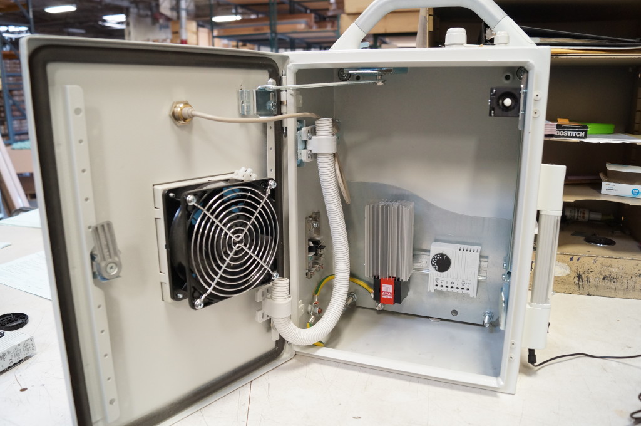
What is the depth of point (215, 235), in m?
0.49
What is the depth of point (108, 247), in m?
0.42
